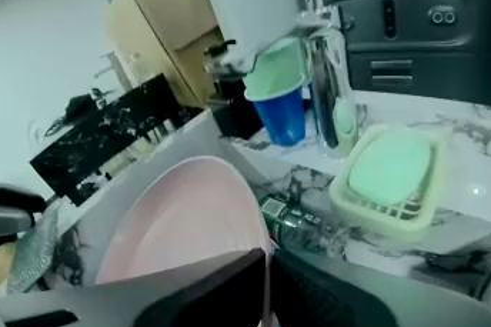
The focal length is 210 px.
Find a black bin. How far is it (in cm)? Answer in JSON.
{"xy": [414, 10], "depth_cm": 36.7}
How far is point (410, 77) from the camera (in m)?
0.458
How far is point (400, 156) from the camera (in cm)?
17.4
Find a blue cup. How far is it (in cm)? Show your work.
Location: (280, 114)
Endpoints: (264, 125), (303, 112)
Apparent size = √((303 - 264)² + (125 - 112)²) = 41 px
Physical size ≈ 5.0 cm
Distance = focal length × physical size / apparent size = 210 × 5.0 / 41 = 25.6 cm
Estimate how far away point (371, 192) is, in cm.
16.4
